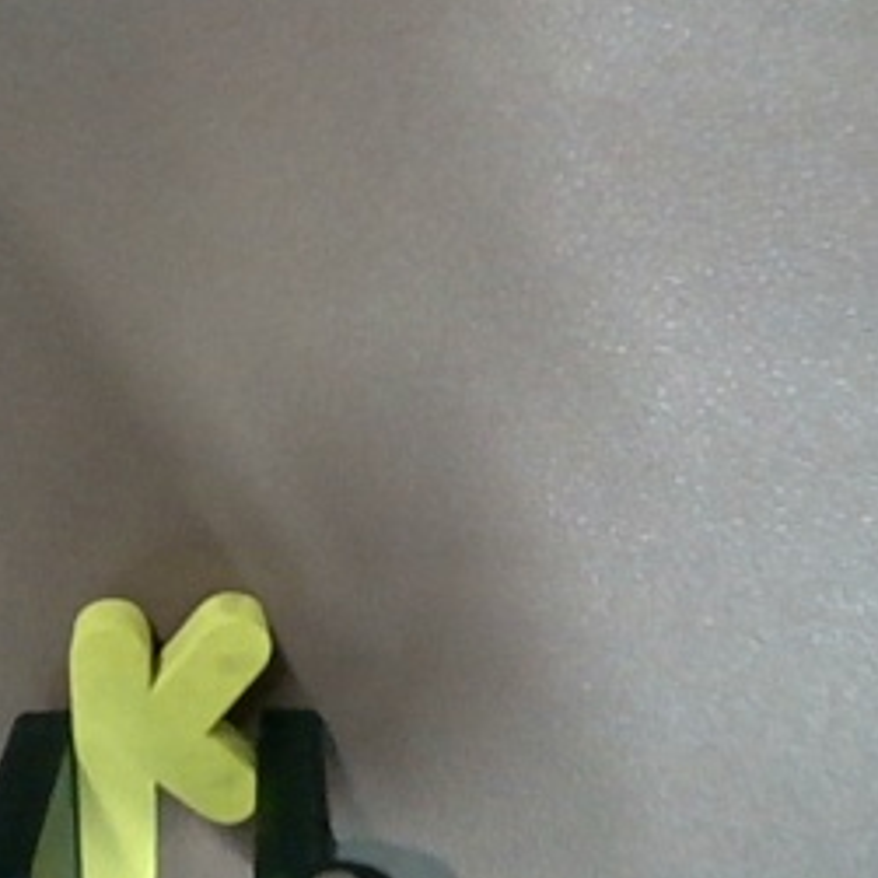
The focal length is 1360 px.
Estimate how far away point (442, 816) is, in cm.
15.3
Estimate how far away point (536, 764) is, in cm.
15.2
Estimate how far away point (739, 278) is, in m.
0.144
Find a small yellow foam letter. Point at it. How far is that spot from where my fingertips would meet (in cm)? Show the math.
Where the fingertips would meet: at (167, 790), depth ~ 16.4 cm
Small yellow foam letter: at (152, 725), depth ~ 14.5 cm
Forward = object depth - fingertip depth = 14.5 - 16.4 = -1.9 cm
Right of the fingertips ~ 0.0 cm
Down from the fingertips ~ -1.4 cm
Total distance = sqrt(forward**2 + right**2 + down**2) = sqrt((-1.9)**2 + 0.0**2 + (-1.4)**2) = 2.4 cm
